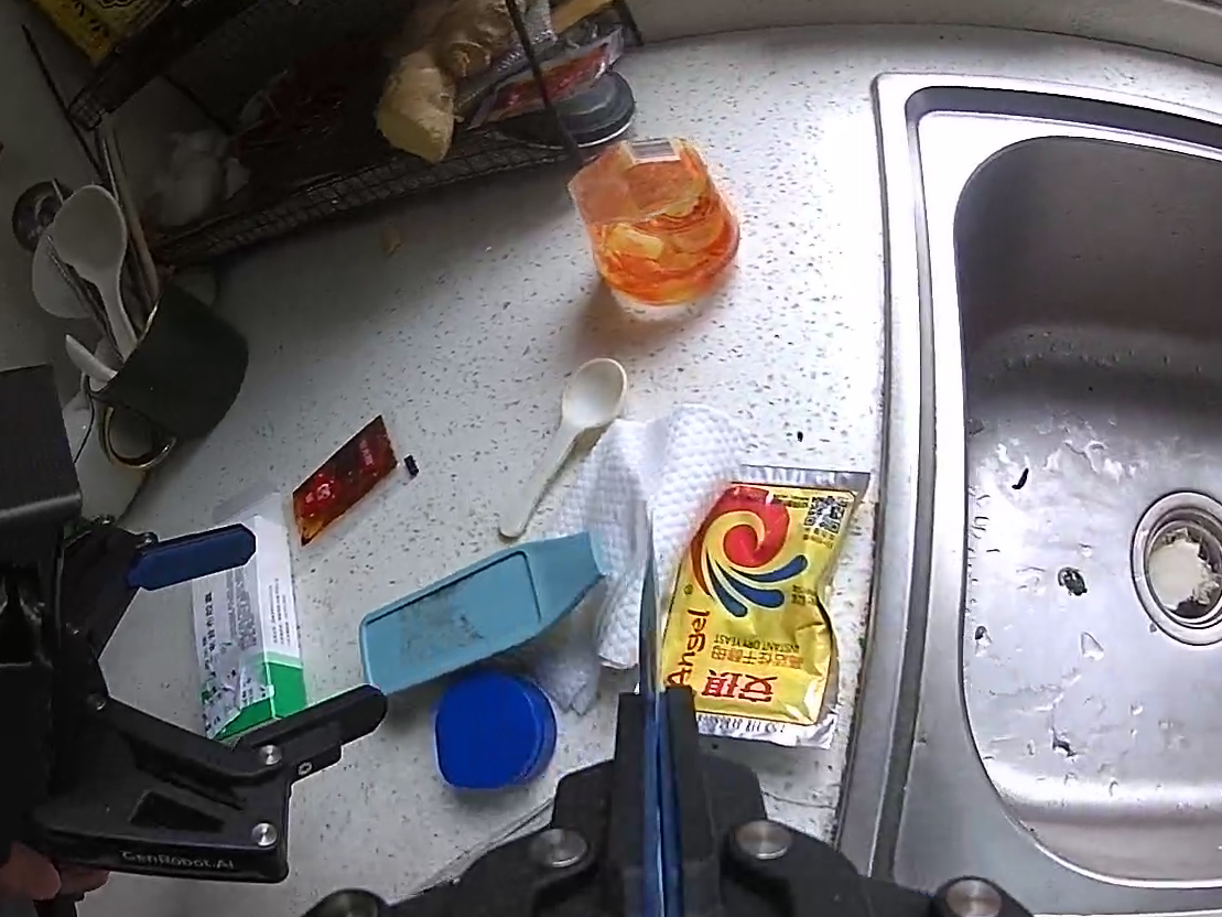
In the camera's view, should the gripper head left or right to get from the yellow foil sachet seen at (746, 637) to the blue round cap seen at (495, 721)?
left
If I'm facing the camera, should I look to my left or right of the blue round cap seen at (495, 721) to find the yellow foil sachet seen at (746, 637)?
left
